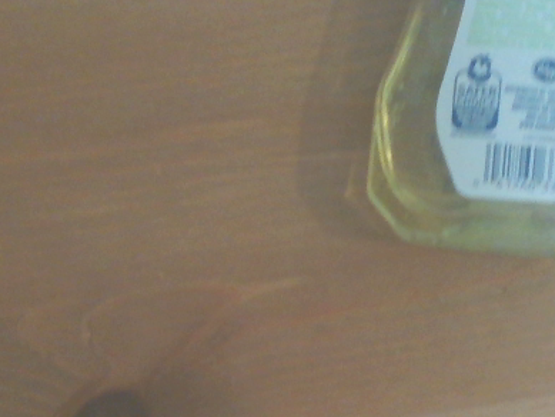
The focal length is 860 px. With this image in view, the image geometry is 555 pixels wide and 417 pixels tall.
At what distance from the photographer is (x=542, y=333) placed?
228 millimetres

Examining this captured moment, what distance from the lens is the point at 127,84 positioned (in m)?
0.238

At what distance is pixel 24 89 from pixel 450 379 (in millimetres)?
138

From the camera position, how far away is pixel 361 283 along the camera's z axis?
231 millimetres

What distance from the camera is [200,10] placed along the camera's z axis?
0.241 meters

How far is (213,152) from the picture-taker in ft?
0.774

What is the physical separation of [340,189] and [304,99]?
1.05 inches

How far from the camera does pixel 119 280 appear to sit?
0.765 ft

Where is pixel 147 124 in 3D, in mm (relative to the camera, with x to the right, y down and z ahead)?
(-35, -23, 237)

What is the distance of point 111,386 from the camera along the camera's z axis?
0.231 m

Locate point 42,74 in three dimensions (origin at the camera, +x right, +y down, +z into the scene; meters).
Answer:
(-0.063, -0.036, 0.239)

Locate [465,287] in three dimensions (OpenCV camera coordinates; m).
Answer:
(0.051, 0.021, 0.230)

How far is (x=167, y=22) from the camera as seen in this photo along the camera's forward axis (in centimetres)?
24.1

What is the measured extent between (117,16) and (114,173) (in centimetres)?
4.3

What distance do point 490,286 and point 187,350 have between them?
0.272ft

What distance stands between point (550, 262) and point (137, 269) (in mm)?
111

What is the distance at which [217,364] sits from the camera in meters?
0.231

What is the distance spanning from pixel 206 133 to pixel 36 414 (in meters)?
0.087
